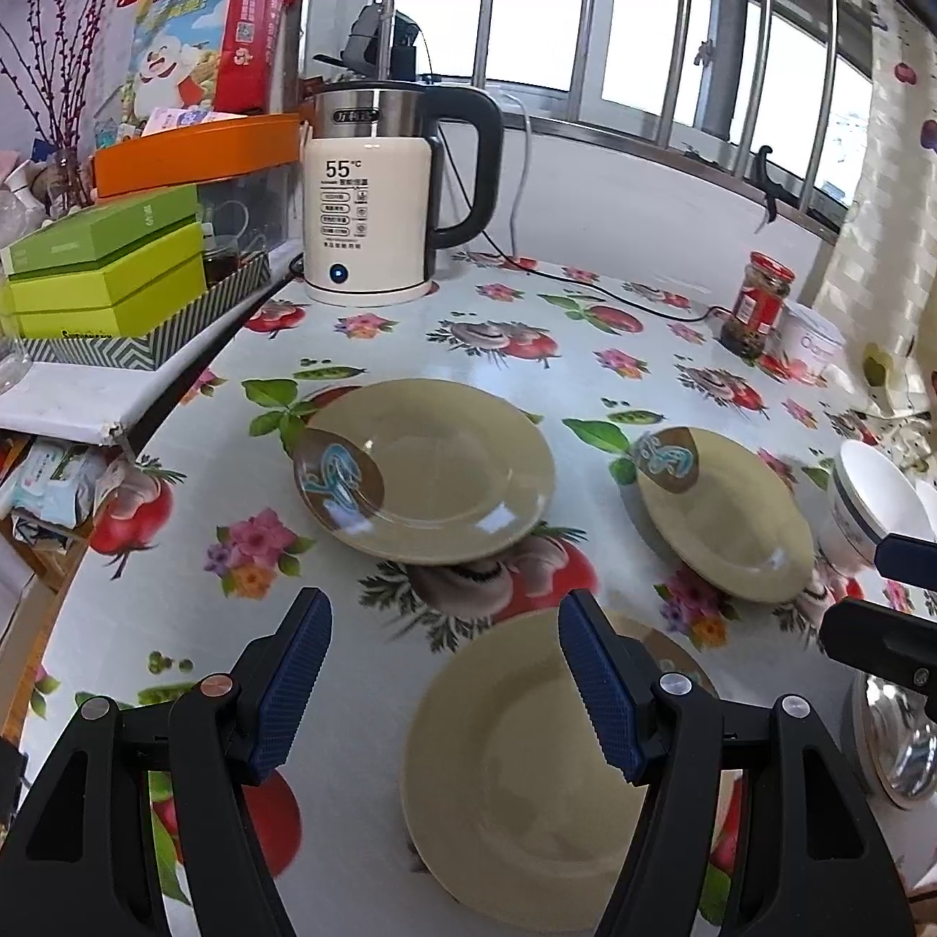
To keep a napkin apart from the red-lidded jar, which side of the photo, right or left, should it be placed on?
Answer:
left
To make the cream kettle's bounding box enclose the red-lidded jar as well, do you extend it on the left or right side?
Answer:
right
